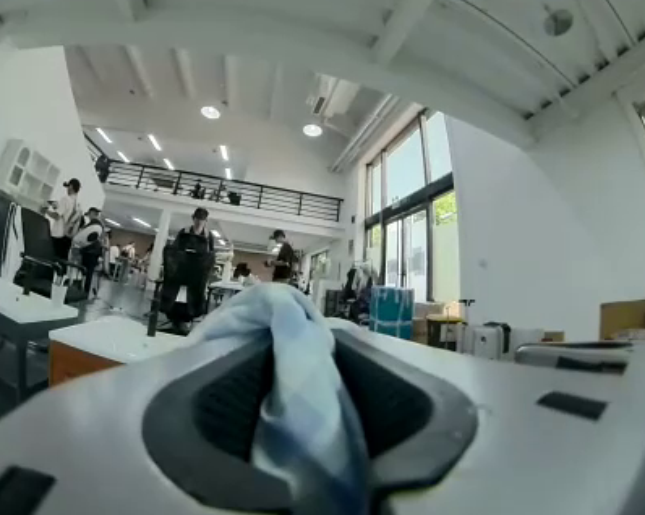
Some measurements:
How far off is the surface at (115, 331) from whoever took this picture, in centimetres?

Depth: 95.5 centimetres.

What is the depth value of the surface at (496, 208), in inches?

Close to 105.7 inches.

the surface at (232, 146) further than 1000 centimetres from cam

no

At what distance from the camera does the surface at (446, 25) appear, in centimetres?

118.9 centimetres or so.

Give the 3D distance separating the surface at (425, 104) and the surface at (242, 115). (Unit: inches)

Estimated: 245.2 inches.

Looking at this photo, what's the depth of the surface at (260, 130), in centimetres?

It's roughly 640.5 centimetres from the lens.

